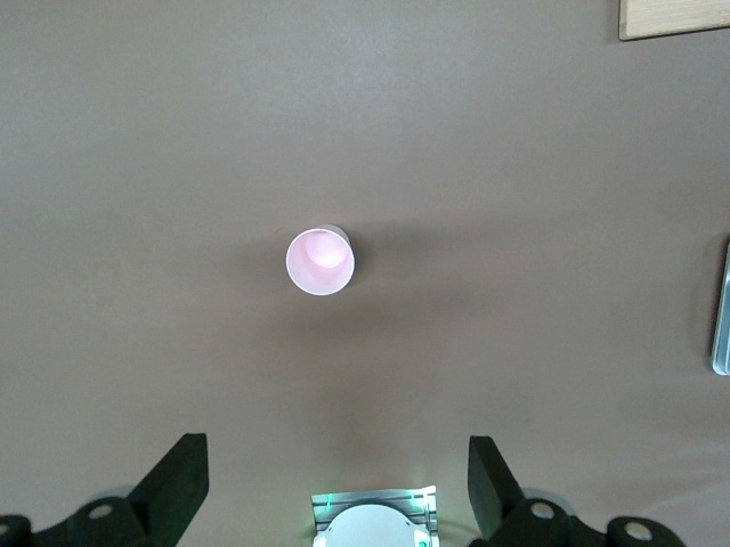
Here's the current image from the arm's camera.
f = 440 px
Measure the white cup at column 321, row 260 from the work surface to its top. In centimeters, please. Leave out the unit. 6.3
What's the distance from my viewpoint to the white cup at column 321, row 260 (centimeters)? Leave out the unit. 56.7
